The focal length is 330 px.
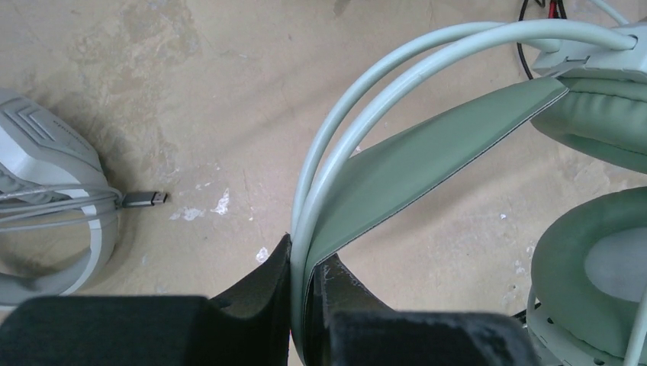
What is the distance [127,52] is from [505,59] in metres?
0.401

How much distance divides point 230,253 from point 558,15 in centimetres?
41.7

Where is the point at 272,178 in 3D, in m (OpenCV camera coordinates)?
(-0.059, -0.009, 0.348)

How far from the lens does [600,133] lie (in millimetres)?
126

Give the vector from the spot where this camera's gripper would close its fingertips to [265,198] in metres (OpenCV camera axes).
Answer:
(-0.059, -0.012, 0.201)

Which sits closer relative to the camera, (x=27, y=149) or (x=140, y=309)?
(x=140, y=309)

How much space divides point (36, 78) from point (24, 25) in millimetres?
58

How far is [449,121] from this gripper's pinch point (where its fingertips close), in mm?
77

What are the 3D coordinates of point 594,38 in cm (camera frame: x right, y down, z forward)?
(8.7, -4.8, 10.6)

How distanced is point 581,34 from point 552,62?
0.024 m

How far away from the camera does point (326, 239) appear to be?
4.25 inches

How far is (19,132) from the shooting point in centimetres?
26.9

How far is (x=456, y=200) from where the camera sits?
33.8 centimetres

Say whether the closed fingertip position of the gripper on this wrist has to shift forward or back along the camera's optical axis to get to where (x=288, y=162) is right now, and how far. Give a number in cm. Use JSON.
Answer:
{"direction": "forward", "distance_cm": 19.9}

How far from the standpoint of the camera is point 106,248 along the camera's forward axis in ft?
1.074

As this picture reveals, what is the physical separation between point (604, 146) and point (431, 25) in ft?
0.823

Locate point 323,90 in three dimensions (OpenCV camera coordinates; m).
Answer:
(-0.005, -0.100, 0.343)

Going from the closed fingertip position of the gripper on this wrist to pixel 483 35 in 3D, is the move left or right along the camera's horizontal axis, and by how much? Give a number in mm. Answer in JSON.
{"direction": "right", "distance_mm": 53}

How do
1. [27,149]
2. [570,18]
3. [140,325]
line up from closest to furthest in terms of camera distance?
[140,325] < [27,149] < [570,18]

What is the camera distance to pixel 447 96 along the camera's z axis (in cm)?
33.6

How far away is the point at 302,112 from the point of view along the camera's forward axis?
34.5 centimetres

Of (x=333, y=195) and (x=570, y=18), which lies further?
(x=570, y=18)

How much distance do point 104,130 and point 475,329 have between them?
0.423 metres

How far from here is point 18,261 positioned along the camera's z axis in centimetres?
36.6

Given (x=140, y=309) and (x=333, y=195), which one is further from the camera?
(x=333, y=195)

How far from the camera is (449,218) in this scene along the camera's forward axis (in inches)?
13.35

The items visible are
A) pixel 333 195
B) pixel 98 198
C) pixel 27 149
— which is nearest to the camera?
pixel 333 195
